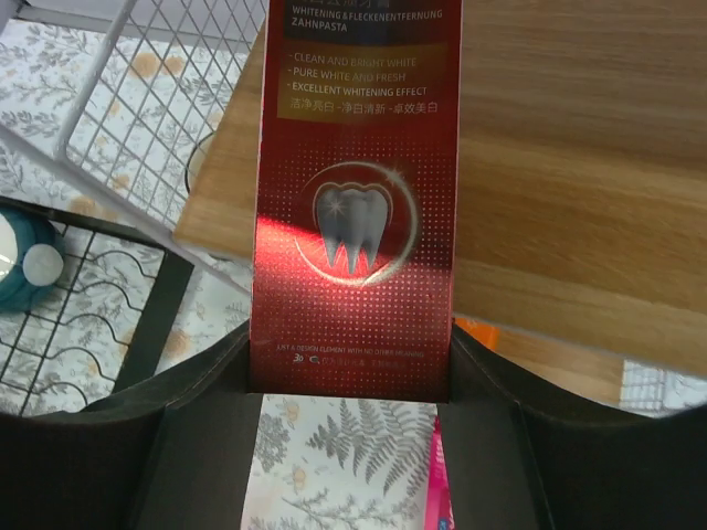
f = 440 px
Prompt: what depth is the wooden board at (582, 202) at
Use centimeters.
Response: Looks like 17.3 cm.

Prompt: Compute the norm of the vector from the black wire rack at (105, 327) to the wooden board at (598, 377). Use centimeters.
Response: 47.4 cm

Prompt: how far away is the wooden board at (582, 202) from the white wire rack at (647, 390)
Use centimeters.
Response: About 29.6 cm, straight-line.

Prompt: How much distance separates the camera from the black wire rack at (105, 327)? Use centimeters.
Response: That's 44.4 cm.

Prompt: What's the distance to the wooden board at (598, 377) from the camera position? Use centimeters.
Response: Somewhere near 37.2 cm.

